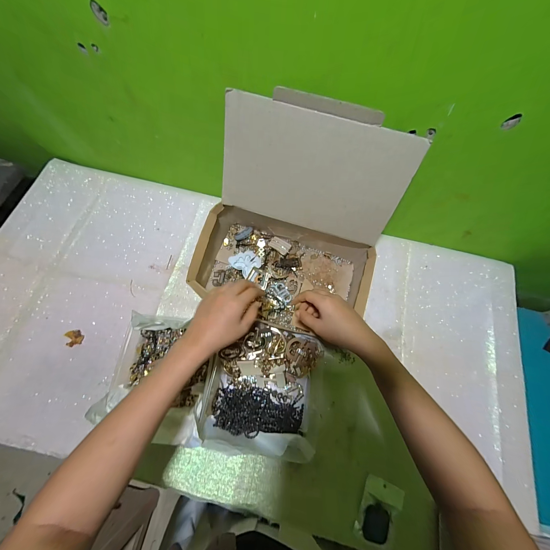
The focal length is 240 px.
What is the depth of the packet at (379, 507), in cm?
42.1
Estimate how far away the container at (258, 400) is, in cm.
44.3
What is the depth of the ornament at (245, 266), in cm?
53.3
